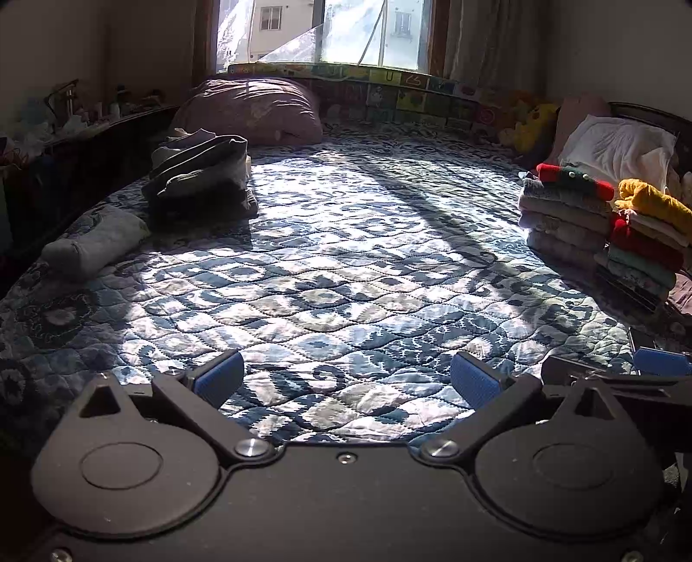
<question>Which of these two is further from the camera: the spot at pixel <470, 260>, the spot at pixel <344, 102>?</question>
<answer>the spot at pixel <344, 102></answer>
<question>I want to know how far the spot at pixel <121, 161> is from the camera. Use m.</question>
<answer>approx. 1.206 m</answer>
<question>How far does the camera sit from the spot at pixel <502, 530>? Use m.</question>
<answer>approx. 0.036 m</answer>
